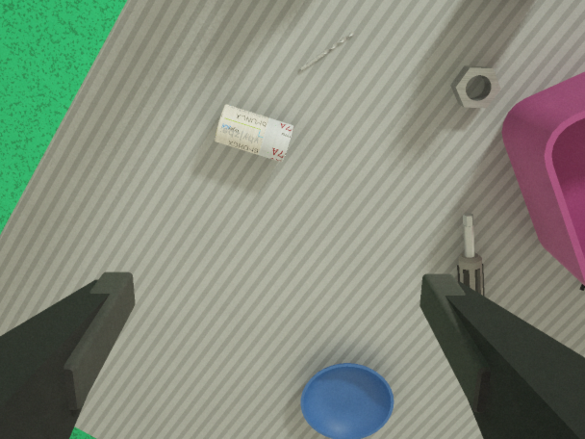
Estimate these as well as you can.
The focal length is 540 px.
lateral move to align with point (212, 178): Left 0.061 m.
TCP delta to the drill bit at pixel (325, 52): Right 0.040 m, up 0.036 m and forward 0.365 m.
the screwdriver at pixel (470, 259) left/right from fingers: Right 0.176 m.
